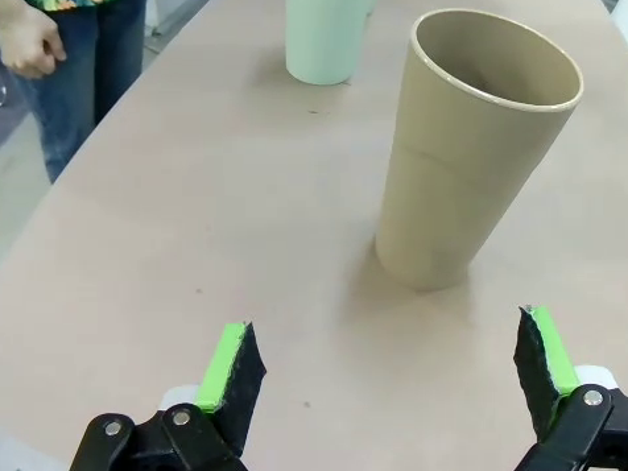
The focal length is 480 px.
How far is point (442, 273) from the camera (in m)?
0.290
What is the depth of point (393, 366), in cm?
26.8
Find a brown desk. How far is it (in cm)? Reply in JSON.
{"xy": [168, 202], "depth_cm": 32.6}
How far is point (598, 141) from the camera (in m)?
0.457
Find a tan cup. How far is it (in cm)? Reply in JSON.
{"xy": [476, 151], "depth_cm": 20.2}
